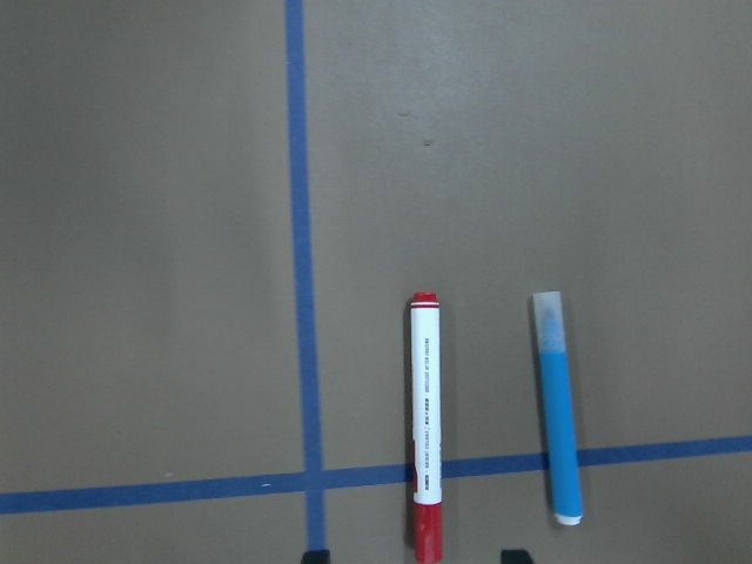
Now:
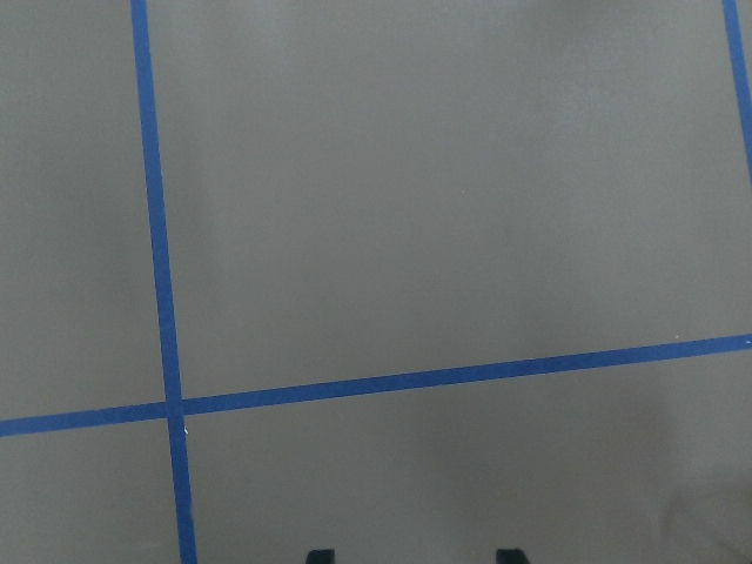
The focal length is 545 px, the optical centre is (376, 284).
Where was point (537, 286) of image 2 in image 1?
out of view
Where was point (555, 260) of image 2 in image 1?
[9, 363]
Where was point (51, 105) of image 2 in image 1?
out of view
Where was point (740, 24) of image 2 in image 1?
[311, 89]
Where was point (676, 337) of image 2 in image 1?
[166, 476]
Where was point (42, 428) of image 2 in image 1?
out of view
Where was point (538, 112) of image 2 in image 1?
[17, 165]
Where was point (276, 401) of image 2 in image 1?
out of view
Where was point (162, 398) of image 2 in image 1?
out of view
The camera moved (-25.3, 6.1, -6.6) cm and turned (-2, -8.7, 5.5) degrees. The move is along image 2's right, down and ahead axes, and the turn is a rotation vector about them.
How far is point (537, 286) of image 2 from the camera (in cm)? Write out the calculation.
Same point in image 1: out of view, so can't triangulate
Depth ≈ 35.9 cm
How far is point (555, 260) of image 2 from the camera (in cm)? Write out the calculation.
Same point in image 1: (9, 363)
Lens distortion: small
Without the rotation = (9, 363) rotated by (2, 8.7, -5.5) degrees = (128, 366)
Shift in x = 128 − 555 = -427 px
Pixels from centre = 128 − 376 = -248 px
Depth = (focal length × move right − pixels from centre × move ahead) / shift = (545 × (-25.3) − (-248) × (-6.6)) / (-427) = (-13788.5 − 1636.8) / (-427) = -15425.3 / (-427) = 36.1 cm
